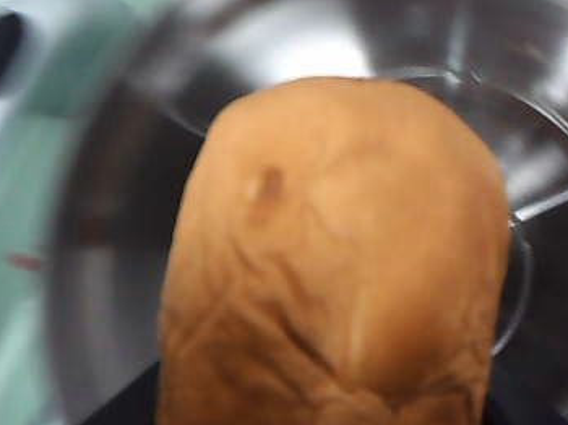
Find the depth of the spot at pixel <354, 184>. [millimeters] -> 87 millimeters from the camera.
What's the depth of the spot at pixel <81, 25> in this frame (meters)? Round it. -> 0.19 meters.
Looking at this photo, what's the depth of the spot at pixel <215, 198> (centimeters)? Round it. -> About 9 centimeters.
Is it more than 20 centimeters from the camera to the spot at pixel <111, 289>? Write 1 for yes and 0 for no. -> 0
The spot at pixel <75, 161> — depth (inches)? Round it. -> Somewhere near 6 inches.
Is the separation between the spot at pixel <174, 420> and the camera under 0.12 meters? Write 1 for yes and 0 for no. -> 1
